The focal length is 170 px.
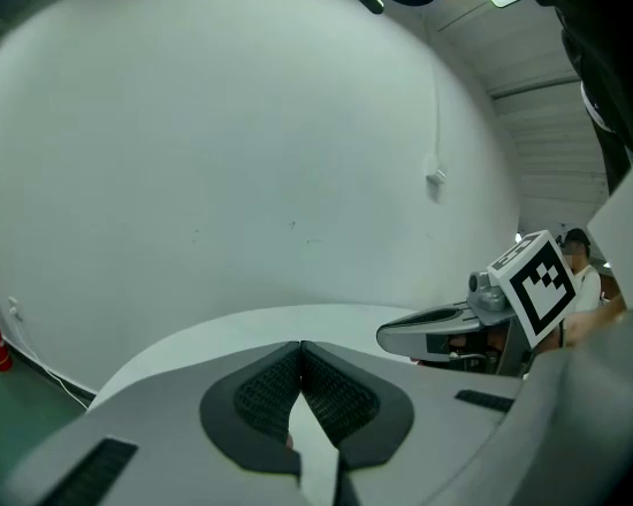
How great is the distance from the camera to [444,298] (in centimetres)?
83.7

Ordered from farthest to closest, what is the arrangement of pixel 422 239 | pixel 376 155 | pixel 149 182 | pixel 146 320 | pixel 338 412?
pixel 422 239 > pixel 376 155 > pixel 146 320 > pixel 149 182 > pixel 338 412

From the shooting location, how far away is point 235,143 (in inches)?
14.84

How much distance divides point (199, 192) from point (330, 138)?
0.397m

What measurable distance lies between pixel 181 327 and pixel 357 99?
91.1cm

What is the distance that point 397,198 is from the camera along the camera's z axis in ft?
1.936

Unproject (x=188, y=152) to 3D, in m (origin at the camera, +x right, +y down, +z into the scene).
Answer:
(-0.319, -0.259, 0.337)

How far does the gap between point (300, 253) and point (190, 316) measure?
14.69 inches

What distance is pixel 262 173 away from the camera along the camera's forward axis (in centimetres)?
41.8

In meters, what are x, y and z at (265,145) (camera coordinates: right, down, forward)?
(-0.131, -0.287, 0.406)

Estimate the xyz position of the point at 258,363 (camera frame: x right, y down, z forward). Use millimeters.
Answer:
(-28, 56, 75)

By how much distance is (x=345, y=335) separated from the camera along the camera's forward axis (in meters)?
0.384

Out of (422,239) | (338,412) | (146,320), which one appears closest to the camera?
(338,412)

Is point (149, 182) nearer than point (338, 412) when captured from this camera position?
No

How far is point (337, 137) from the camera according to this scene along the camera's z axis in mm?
472

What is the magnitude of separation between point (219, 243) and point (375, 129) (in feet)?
2.011

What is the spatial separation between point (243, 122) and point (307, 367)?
533mm

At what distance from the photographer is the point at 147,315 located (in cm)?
35.7

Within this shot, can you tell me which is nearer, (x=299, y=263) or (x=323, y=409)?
(x=323, y=409)

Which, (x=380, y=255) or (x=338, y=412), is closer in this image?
(x=338, y=412)

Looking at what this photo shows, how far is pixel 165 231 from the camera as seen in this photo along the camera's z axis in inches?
13.80

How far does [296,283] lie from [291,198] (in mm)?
245

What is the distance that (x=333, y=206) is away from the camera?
1.661 feet
